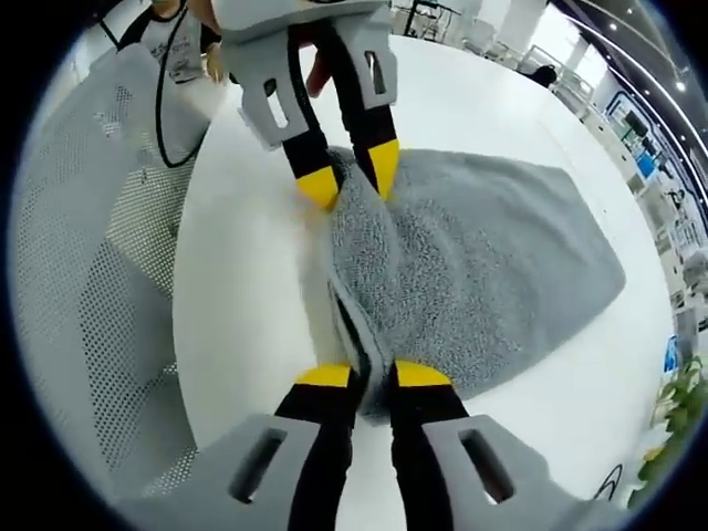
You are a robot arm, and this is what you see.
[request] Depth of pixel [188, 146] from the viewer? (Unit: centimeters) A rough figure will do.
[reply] Roughly 17 cm from the viewpoint.
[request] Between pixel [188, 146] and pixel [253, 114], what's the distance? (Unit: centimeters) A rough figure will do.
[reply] The distance is about 16 cm.
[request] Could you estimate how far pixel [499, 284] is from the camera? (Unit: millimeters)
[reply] I'd say 142 mm.
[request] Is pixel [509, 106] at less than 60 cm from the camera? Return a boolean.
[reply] true
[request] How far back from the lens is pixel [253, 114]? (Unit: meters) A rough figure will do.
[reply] About 0.09 m.
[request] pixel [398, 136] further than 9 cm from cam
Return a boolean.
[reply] true
